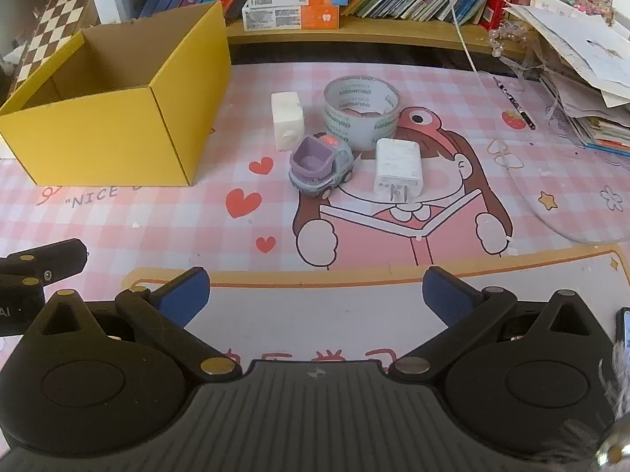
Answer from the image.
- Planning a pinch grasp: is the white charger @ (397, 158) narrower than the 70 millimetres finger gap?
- yes
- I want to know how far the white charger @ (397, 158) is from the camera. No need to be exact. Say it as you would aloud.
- three hundred two millimetres
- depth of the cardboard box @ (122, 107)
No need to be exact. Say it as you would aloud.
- two hundred thirty-seven millimetres
